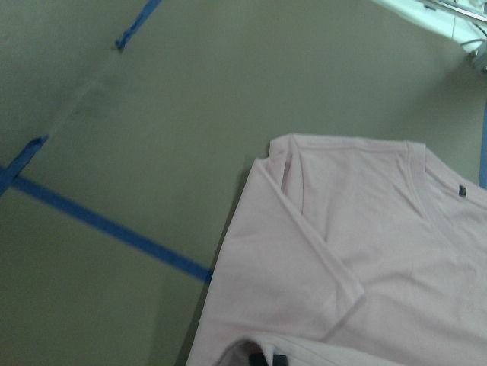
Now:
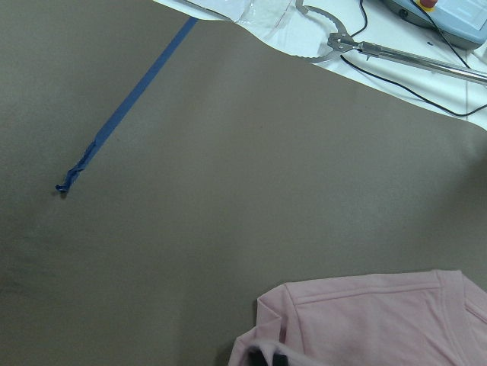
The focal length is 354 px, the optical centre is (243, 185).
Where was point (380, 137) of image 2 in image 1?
[375, 41]
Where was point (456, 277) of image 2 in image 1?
[420, 147]
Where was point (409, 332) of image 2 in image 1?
[381, 178]
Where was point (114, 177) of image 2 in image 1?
[159, 42]
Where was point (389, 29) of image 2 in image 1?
out of view
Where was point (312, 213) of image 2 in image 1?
[315, 89]
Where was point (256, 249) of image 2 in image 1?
[270, 109]
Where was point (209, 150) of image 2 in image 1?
[235, 32]
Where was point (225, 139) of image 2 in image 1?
[248, 26]
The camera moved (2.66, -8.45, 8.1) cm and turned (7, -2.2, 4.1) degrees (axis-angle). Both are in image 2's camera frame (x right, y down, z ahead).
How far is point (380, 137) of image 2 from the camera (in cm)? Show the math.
Match in image 1: (375, 41)
Lens distortion: small
With the camera's turn undone = (375, 41) rotated by (-7, 2.2, -4.1) degrees = (376, 78)
Parallax in y = 78 - 137 = -59 px
Pixels from centre = 78 - 185 = -107 px
Depth = (focal length * move down - pixels from centre * move ahead) / parallax = (354 * (-8.45) - (-107) * 8.1) / (-59) = (-2991.3 - (-866.7)) / (-59) = -2124.6 / (-59) = 36.0 cm
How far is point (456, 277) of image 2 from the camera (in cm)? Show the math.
Match in image 1: (420, 147)
Lens distortion: small
With the camera's turn undone = (420, 147) rotated by (-7, 2.2, -4.1) degrees = (434, 177)
Parallax in y = 177 - 277 = -100 px
Pixels from centre = 177 - 185 = -8 px
Depth = (focal length * move down - pixels from centre * move ahead) / parallax = (354 * (-8.45) - (-8) * 8.1) / (-100) = (-2991.3 - (-64.8)) / (-100) = -2926.5 / (-100) = 29.3 cm
